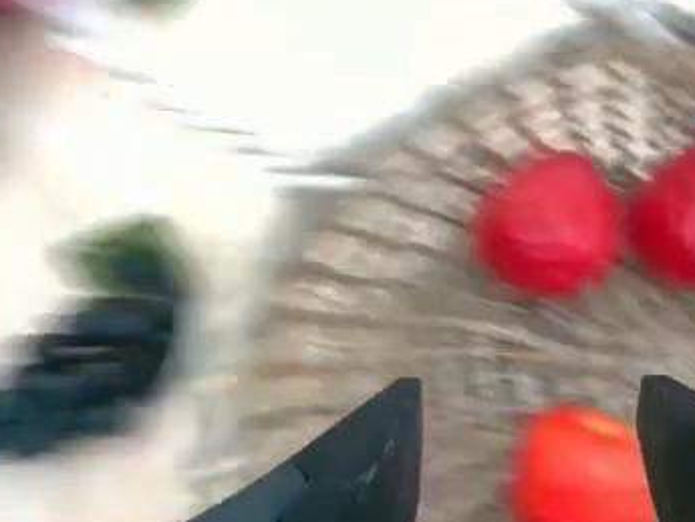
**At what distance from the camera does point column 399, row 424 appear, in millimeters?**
84 mm.

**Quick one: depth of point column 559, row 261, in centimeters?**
30.3 cm.

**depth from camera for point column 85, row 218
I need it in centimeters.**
42.1 cm.

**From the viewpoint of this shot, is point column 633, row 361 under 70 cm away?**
Yes.

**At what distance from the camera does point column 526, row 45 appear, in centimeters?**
18.8 cm.

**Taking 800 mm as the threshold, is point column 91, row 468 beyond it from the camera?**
No.

